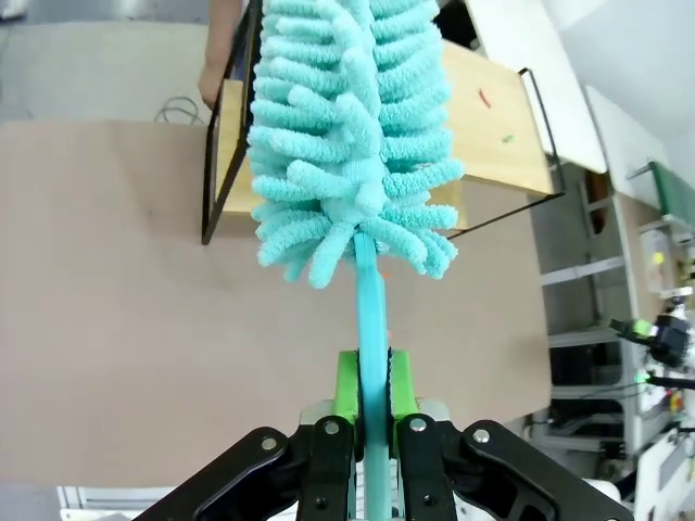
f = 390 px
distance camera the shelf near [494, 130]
43.7 centimetres.
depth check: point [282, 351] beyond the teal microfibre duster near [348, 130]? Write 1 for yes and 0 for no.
1
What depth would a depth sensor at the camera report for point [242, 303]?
61.2 centimetres.
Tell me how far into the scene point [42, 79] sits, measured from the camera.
120.4 centimetres.
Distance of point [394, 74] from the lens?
12.7 centimetres.
